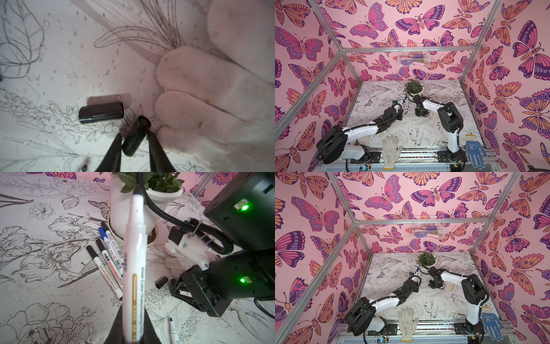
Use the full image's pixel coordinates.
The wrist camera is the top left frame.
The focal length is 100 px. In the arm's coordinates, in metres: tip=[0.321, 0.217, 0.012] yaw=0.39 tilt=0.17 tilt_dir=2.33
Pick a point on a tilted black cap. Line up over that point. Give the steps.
Tilted black cap: pixel (134, 138)
Where the gripper would land: (134, 139)
Error right in the picture ≈ 0.001 m
Error up in the picture ≈ 0.007 m
Picture right, in the arm's axes = (cos(yaw), sin(yaw)) = (cos(0.39), sin(0.39)) = (0.925, 0.380)
Picture up, in the arm's axes = (-sin(yaw), cos(yaw)) = (-0.380, 0.925)
Move = error right × picture right + error up × picture up = 0.001 × (0.925, 0.380) + 0.007 × (-0.380, 0.925) = (-0.002, 0.007) m
New position = tip + move = (0.321, 0.217) + (-0.002, 0.007) = (0.319, 0.224) m
Distance to move = √((-0.002)² + 0.007²) = 0.007 m
Lined up before moving (within 0.02 m)? 0.007 < 0.02, so yes
